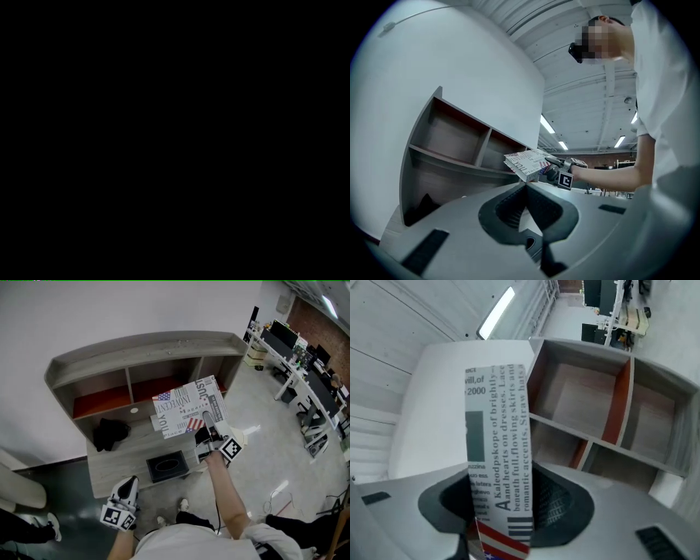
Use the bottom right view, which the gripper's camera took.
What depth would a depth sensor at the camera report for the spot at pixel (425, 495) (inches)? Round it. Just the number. 2
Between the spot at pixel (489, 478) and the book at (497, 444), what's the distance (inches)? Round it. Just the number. 1
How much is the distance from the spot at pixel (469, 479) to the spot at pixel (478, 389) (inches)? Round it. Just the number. 3
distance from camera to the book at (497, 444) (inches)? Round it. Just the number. 3
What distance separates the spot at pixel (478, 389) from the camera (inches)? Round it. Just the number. 3
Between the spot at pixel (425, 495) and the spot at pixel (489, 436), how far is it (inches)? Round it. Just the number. 2
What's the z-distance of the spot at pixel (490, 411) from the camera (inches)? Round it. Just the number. 3
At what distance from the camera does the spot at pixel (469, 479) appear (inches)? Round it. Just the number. 3
